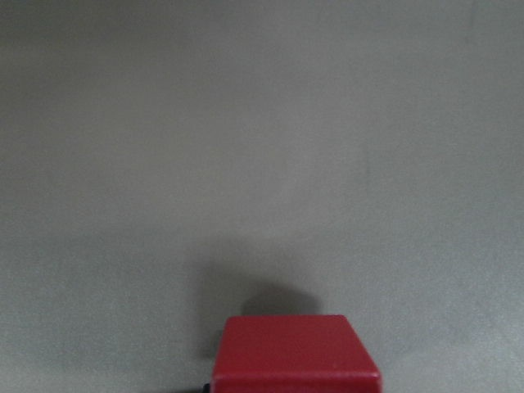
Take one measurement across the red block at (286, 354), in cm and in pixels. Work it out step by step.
Real span: about 4.6 cm
Opposite edges: (218, 354), (368, 354)
Span in the image = 368 - 218 = 150 px
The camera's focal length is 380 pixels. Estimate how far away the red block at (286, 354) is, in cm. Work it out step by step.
Distance from the camera = focal length * real span / span in the image = 380 * 4.6 / 150 = 11.7 cm
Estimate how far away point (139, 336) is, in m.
0.165
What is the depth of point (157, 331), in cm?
16.6
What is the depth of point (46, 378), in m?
0.162
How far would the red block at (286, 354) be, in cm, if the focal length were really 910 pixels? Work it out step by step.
Distance from the camera = focal length * real span / span in the image = 910 * 4.6 / 150 = 27.9 cm
